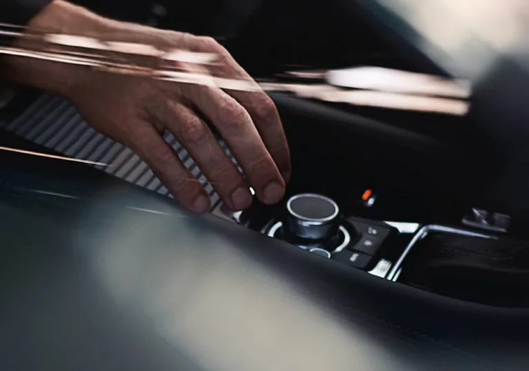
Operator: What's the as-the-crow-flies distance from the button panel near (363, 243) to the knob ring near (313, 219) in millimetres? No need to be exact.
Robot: Close to 41 mm.
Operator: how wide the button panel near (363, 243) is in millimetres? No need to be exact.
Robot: Something like 33 mm.
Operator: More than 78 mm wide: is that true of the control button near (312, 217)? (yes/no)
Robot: no
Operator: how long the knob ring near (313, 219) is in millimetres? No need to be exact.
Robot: Probably 37 mm.
